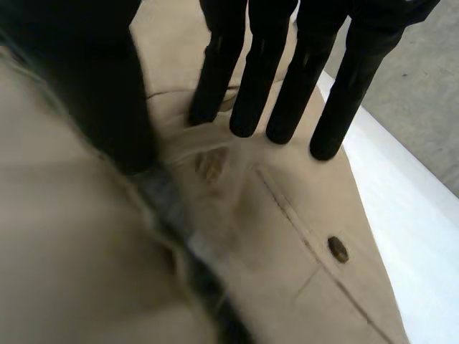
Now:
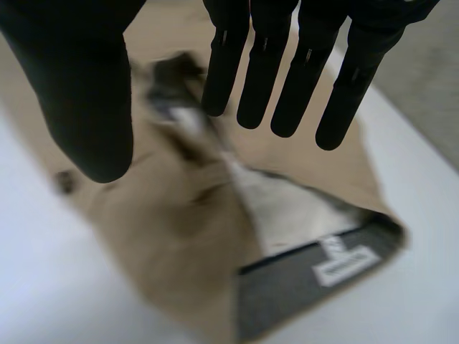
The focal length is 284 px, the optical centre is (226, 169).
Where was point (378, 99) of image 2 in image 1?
[444, 191]
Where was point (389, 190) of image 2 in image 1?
out of view
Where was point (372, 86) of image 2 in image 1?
[431, 173]
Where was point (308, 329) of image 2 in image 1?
out of view
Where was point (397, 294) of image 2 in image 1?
out of view
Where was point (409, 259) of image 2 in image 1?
out of view
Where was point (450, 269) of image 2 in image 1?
out of view
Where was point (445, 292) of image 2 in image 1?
out of view
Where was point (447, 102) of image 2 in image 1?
out of view
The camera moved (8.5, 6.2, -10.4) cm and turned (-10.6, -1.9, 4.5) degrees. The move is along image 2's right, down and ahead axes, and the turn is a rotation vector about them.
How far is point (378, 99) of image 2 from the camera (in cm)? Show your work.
Match in image 1: (444, 191)
Lens distortion: small
Corrected for the turn = (444, 191) rotated by (10.6, 1.9, -4.5) degrees = (460, 120)
Disparity in x = 460 − 378 = 82 px
Pixels from centre = 460 − 226 = 234 px
Depth = (focal length × move right − pixels from centre × move ahead) / disparity = (284 × 8.5 − 234 × (-10.4)) / 82 = (2414 − (-2433.6)) / 82 = 4847.6 / 82 = 59.1 cm
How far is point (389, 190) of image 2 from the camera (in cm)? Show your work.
Match in image 1: out of view, so can't triangulate
Estimated depth ≈ 38.5 cm
